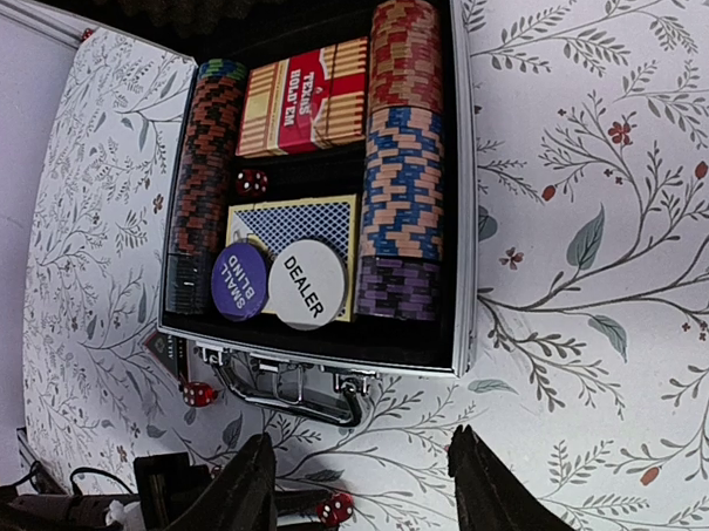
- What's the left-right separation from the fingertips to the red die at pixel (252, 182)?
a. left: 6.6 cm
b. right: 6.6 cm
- a
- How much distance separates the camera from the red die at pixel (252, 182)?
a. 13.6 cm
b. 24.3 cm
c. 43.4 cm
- b
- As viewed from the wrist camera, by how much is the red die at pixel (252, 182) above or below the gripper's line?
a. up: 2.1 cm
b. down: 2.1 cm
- a
